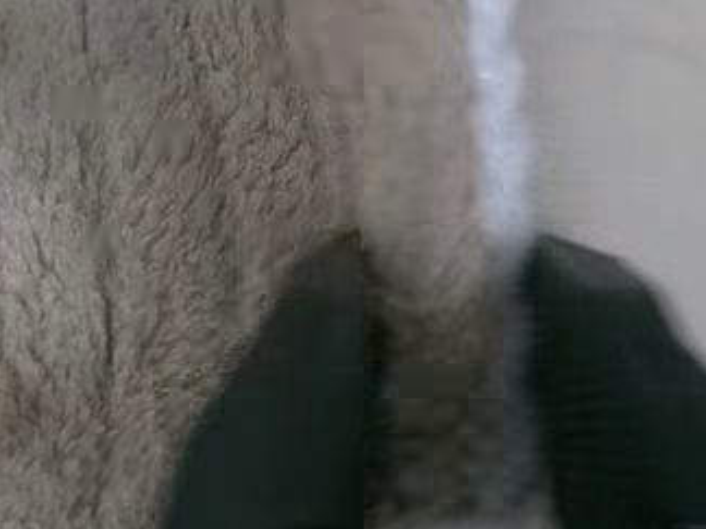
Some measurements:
1. Depth reading at the point at (x=502, y=340), in meters? Format: JSON
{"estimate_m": 0.093}
2. For this image, determine the depth of the point at (x=434, y=408). Use meters. Format: JSON
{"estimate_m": 0.090}
3. Tell me if the point at (x=232, y=136) is nearer to the camera than 0.04 m. Format: JSON
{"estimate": false}
4. How far away from the viewer does the point at (x=604, y=25) sit, in meters? Format: JSON
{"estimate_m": 0.102}
5. Is the separation between the point at (x=633, y=353) and the camera under 0.2 m? Format: JSON
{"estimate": true}
6. depth of the point at (x=502, y=305)
Use meters. Format: JSON
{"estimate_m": 0.094}
7. Give me the depth of the point at (x=358, y=216). Use meters. Format: JSON
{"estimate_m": 0.094}
